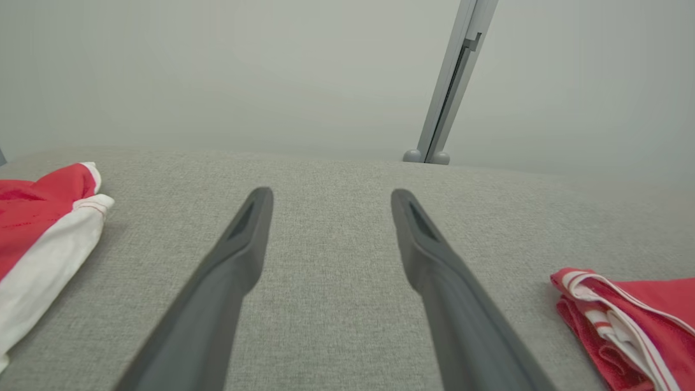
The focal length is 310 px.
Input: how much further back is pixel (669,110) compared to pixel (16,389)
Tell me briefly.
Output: Around 21.6 inches, I think.
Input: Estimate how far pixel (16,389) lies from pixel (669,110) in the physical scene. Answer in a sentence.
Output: That's roughly 44.4 inches.
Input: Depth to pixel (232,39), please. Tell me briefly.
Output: About 22.2 inches.
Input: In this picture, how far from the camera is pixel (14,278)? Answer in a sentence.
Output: I'd say 6.8 inches.
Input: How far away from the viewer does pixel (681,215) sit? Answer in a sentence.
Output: That's 15.7 inches.
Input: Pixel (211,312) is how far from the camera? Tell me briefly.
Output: 2.7 inches.
